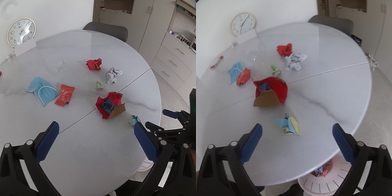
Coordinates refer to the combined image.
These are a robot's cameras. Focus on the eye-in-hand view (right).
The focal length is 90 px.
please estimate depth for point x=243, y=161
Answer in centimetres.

6.2 centimetres

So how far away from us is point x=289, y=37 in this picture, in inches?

18.7 inches

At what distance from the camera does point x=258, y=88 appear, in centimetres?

23.3 centimetres

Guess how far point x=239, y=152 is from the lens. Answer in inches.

2.5 inches

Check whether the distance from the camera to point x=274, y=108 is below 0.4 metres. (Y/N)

Y

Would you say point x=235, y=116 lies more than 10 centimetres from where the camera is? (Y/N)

Y

